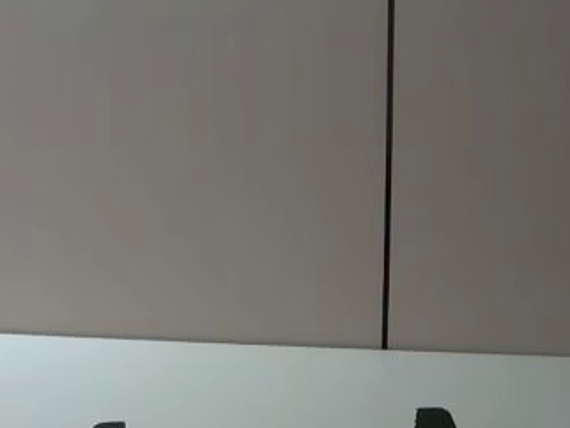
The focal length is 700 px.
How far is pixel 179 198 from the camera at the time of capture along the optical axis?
525 millimetres

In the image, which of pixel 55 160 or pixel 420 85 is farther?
pixel 55 160

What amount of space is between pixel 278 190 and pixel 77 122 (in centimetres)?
15.7

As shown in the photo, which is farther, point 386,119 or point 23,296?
point 23,296

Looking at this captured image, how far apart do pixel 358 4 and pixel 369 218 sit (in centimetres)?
15.0

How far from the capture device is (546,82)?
469mm

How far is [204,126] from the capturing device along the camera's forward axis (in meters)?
0.504

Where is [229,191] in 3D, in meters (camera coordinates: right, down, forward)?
(-0.042, -0.016, 0.519)

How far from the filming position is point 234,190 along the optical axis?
0.519 meters

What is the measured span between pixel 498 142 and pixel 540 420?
18.8 cm

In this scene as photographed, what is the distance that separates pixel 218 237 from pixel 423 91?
0.606 feet

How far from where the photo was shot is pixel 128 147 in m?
0.515

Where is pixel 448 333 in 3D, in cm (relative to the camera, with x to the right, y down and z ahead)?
(12.5, 9.2, 53.9)

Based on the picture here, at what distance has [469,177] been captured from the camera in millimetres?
497

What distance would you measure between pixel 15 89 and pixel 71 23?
0.067 meters

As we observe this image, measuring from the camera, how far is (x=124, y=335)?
56.8 cm

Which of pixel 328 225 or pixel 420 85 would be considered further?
pixel 328 225

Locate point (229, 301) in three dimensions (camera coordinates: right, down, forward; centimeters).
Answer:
(-4.5, 6.9, 55.0)

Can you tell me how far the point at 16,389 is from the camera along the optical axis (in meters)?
0.494

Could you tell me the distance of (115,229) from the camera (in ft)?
1.765

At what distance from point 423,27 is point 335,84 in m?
0.069
